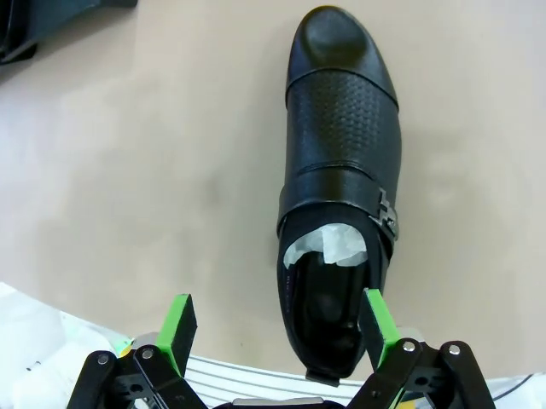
Is the camera more than 10 inches away from the shoe at (339, 187)? Answer: no
Where along the depth axis is the spot at pixel (432, 134), counting from the camera? Answer: approximately 8.9 inches
Work out how far the shoe at (339, 187) is from the spot at pixel (269, 117). Answer: approximately 4.7 inches
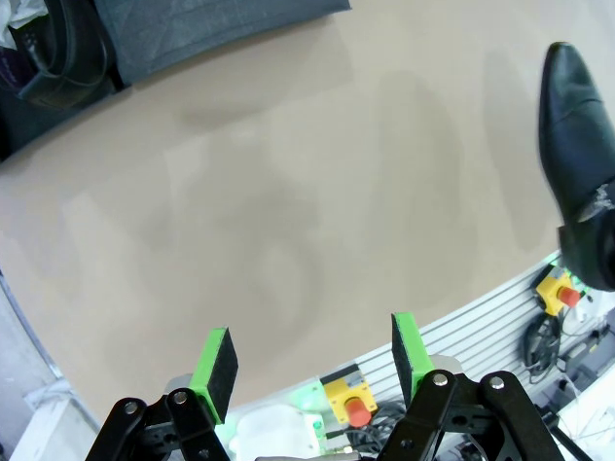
Is the camera more than 30 inches away from the spot at pixel (36, 392)? Answer: yes
Where along the depth axis is the stand at (220, 20), counting from the camera? Answer: approximately 10.2 inches
Work out how far the spot at pixel (170, 56) is from the stand at (220, 20). Answer: approximately 2.1 inches
